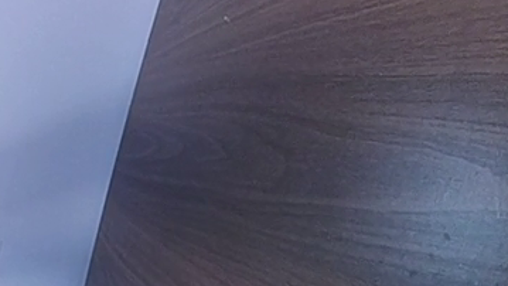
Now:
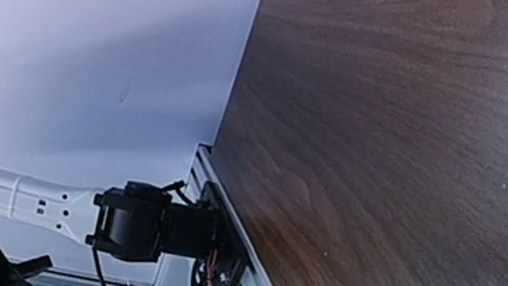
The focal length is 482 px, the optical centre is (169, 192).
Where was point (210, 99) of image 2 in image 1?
[76, 253]
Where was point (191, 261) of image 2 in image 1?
out of view
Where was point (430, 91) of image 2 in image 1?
[240, 238]
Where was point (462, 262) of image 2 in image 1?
out of view
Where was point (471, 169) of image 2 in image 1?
out of view
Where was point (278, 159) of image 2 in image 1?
out of view
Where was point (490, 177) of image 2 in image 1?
out of view
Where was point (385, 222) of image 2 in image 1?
out of view
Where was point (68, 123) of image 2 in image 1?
out of view
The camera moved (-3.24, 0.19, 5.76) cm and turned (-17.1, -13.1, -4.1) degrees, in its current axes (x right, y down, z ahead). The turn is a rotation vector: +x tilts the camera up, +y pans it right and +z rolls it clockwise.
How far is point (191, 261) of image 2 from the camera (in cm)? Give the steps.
In image 1: out of view, so can't triangulate
Depth ≈ 67.8 cm
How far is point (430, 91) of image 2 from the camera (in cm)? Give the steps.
In image 1: (240, 238)
Lens distortion: too large to triangulate
Depth ≈ 26.5 cm
